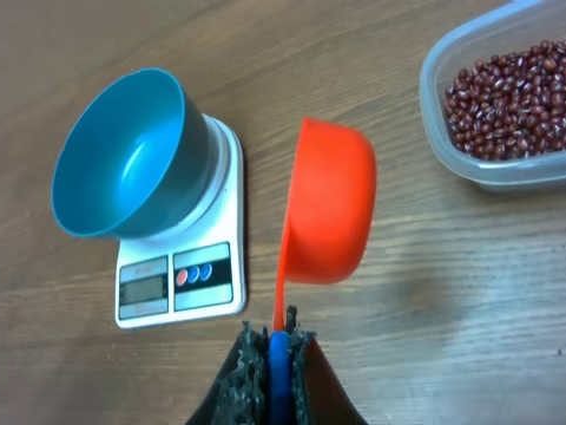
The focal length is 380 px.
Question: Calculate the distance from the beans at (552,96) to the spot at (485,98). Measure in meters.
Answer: ~0.038 meters

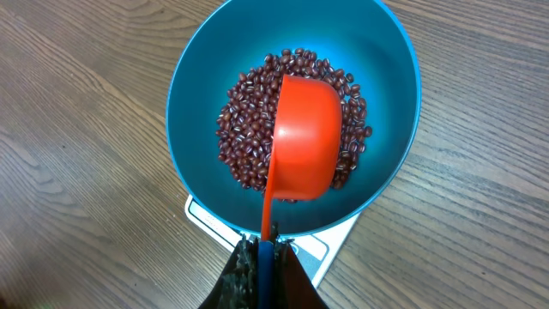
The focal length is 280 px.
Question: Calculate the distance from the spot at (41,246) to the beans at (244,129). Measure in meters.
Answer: ~0.372 meters

